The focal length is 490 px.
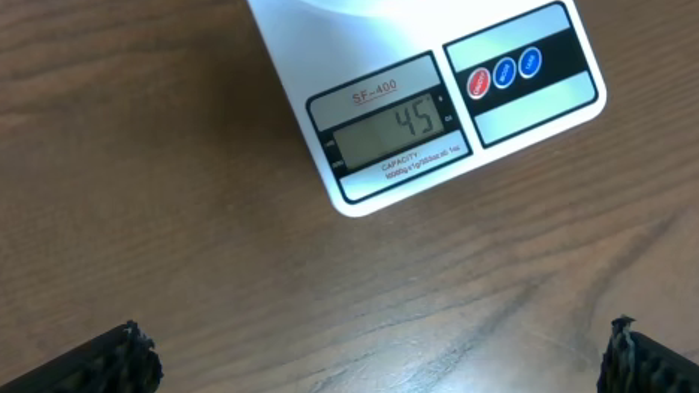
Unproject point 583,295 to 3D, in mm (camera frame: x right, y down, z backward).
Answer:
(121, 51, -243)

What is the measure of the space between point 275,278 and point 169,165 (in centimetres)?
7.9

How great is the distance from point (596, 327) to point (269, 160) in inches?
7.42

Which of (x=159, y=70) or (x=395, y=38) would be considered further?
(x=159, y=70)

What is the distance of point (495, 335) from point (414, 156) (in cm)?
10.0

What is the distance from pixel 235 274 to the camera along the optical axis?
0.25 m

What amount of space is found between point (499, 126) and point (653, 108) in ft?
0.30

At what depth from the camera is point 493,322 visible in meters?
0.24

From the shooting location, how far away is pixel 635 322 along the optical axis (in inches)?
9.52

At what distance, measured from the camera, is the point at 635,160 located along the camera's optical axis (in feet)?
0.81

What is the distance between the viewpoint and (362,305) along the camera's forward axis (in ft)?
0.80

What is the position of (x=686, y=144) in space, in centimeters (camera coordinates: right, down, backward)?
(18.2, -2.8, -24.9)

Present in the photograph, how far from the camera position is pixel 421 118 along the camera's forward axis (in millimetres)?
234

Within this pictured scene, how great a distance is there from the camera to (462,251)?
0.807 ft

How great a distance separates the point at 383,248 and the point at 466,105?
3.26 inches

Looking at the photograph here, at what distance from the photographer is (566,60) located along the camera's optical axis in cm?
23.5

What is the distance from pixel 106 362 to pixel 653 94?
0.28 metres

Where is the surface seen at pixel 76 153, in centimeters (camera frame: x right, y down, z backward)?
(-13.7, -2.2, -25.2)

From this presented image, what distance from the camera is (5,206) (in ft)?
0.82
